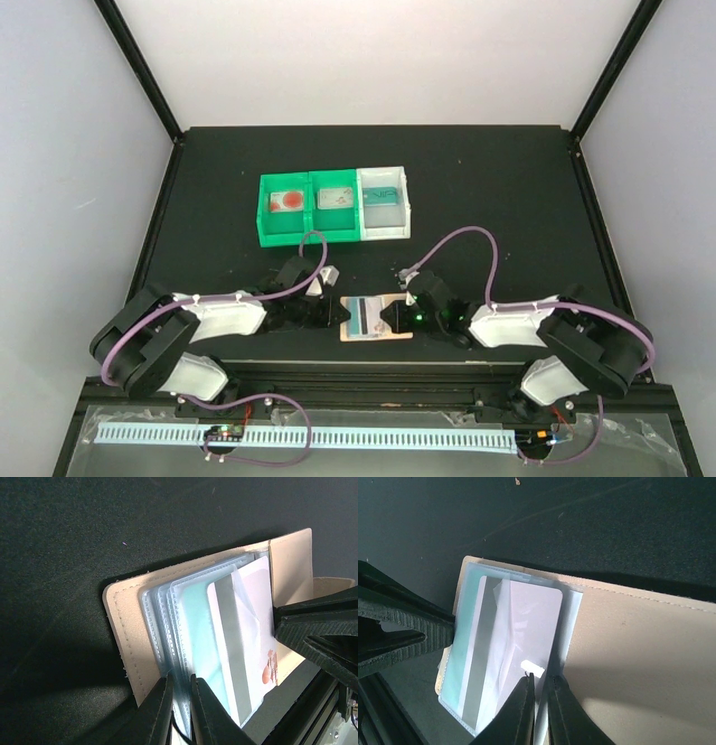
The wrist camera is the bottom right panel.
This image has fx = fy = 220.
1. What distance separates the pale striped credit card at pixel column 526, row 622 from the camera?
4.1 inches
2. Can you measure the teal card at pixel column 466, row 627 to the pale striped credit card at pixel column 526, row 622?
1.8 inches
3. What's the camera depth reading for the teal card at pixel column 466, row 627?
5.2 inches
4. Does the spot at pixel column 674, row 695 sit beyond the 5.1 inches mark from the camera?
no
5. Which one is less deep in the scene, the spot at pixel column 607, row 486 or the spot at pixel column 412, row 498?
the spot at pixel column 607, row 486
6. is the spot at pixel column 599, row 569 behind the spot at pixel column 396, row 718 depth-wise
no
